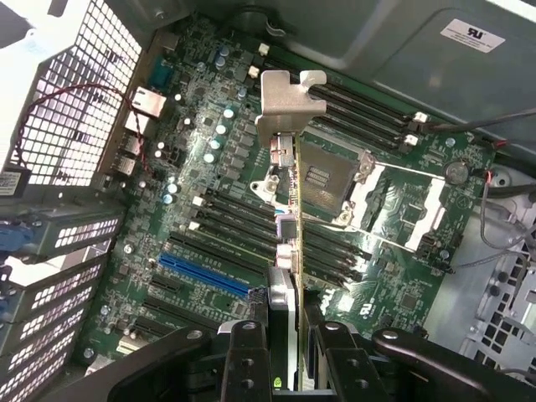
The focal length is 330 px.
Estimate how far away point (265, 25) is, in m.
0.26
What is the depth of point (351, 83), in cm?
28.8
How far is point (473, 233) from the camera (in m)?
0.30
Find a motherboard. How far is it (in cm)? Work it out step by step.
Position in the image: (389, 194)
Edge pixels: (118, 180), (439, 285)
Apparent size = √((439 - 118)² + (285 - 180)²) = 338 px
True size ≈ 29.9 cm
Depth = focal length × true size / apparent size = 330 × 29.9 / 338 = 29.2 cm
